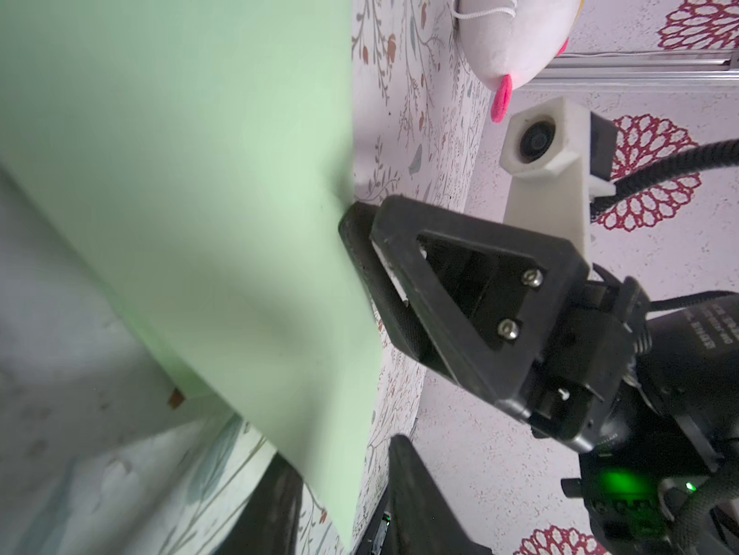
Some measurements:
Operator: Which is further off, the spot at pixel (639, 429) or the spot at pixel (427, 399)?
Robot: spot at pixel (427, 399)
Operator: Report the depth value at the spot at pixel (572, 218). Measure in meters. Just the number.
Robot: 0.154
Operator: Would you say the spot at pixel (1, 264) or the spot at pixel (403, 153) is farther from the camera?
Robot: spot at pixel (403, 153)
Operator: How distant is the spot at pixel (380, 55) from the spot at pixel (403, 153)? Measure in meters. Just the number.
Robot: 0.065
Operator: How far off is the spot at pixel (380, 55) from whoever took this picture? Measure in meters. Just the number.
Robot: 0.136
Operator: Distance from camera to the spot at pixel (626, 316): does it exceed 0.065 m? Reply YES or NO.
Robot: YES
